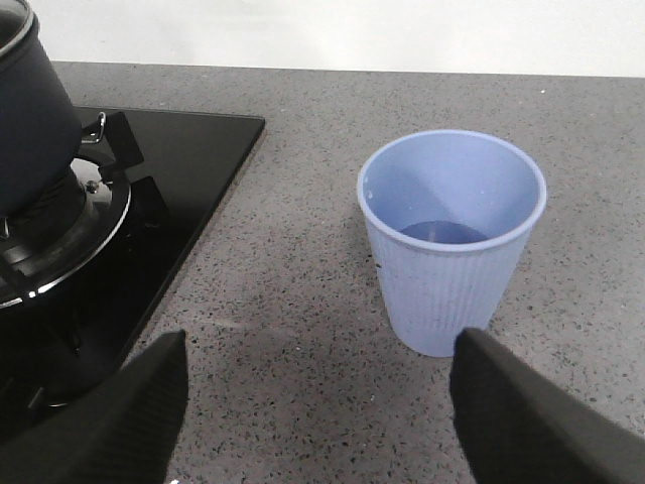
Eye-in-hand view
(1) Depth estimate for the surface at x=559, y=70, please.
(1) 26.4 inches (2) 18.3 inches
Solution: (2)
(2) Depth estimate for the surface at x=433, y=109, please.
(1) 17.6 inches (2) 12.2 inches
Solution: (1)
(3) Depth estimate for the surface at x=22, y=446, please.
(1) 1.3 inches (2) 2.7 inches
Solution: (2)
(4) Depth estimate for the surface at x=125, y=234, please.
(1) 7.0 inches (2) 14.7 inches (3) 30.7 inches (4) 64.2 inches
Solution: (2)
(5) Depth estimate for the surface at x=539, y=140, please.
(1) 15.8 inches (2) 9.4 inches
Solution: (1)
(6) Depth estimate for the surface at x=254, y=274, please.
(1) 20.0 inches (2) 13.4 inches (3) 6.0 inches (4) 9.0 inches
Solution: (2)
